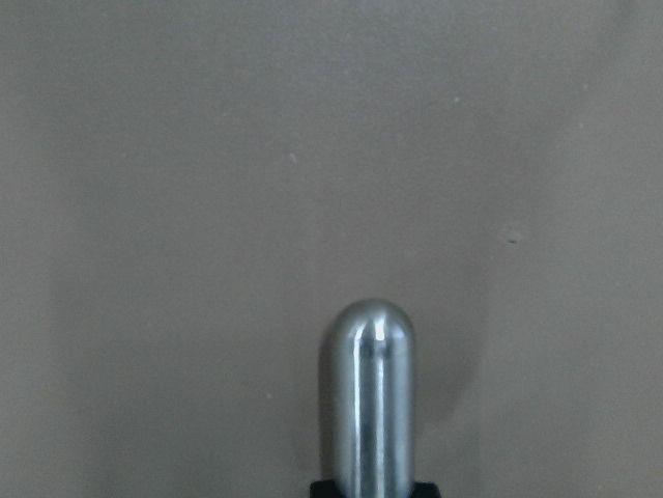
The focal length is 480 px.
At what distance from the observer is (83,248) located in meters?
0.145

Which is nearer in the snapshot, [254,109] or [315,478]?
[254,109]

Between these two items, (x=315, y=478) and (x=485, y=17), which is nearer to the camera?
(x=485, y=17)

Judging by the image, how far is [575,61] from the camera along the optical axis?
145 mm

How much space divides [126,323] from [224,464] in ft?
0.187

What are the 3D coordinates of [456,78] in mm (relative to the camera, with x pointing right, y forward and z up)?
(37, 143, 51)

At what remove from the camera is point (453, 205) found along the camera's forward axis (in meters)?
0.150

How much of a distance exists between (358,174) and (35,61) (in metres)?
0.098

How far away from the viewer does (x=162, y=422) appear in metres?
0.156

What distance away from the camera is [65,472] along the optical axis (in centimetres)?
15.7

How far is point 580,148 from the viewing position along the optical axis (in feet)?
0.489

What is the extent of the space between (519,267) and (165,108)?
11.9 centimetres

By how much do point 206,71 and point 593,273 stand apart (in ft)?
0.447

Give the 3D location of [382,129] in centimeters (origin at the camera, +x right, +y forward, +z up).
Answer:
(1.5, 14.4, 3.6)

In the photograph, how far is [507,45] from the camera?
14.3 centimetres

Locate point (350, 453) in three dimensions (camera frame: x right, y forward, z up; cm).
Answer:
(0.5, 14.4, -6.2)

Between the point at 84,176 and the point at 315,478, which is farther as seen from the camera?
the point at 315,478

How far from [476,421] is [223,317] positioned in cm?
9.1

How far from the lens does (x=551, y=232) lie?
0.153m

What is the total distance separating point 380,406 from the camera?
0.144 m

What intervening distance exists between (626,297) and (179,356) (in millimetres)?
147
